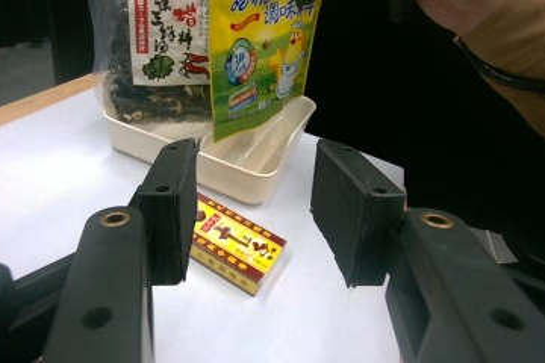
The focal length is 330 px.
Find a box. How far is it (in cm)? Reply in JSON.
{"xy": [238, 248], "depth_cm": 29.7}
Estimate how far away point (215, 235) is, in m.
0.30
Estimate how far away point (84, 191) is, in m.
0.35
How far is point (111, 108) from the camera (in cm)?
39.0
